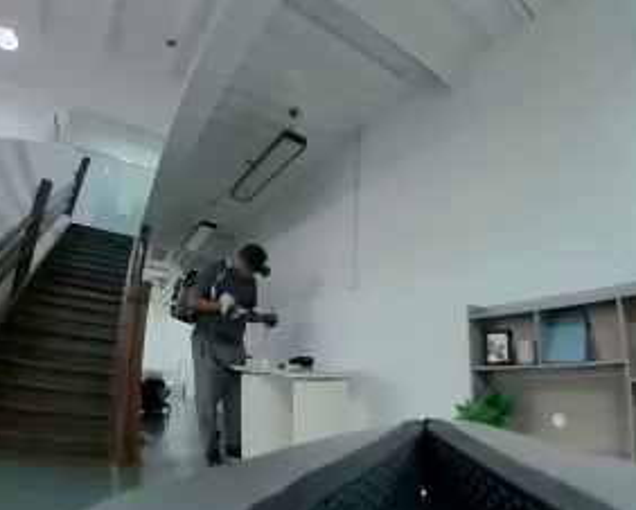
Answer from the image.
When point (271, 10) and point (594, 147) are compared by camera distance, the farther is point (271, 10).
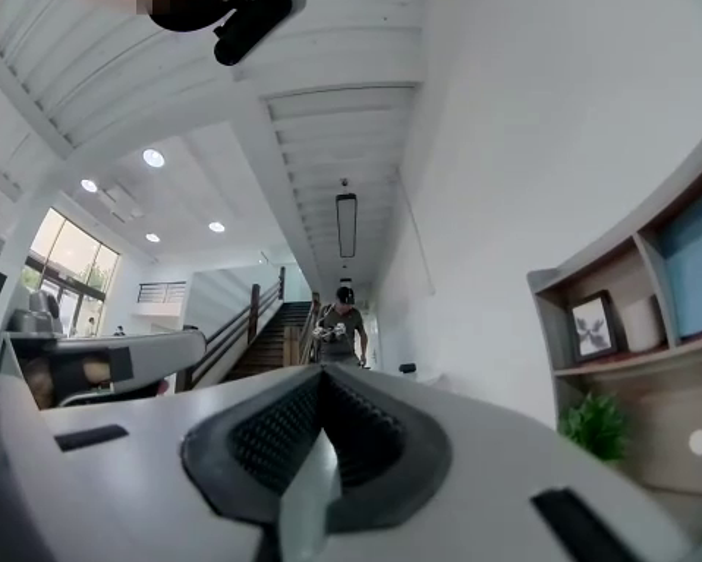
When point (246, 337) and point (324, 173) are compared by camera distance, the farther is point (246, 337).
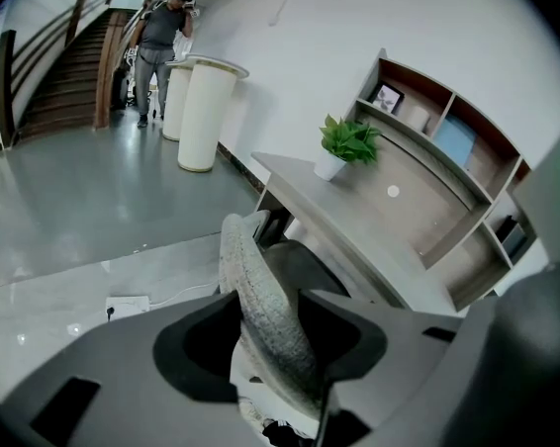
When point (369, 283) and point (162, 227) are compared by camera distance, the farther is point (162, 227).
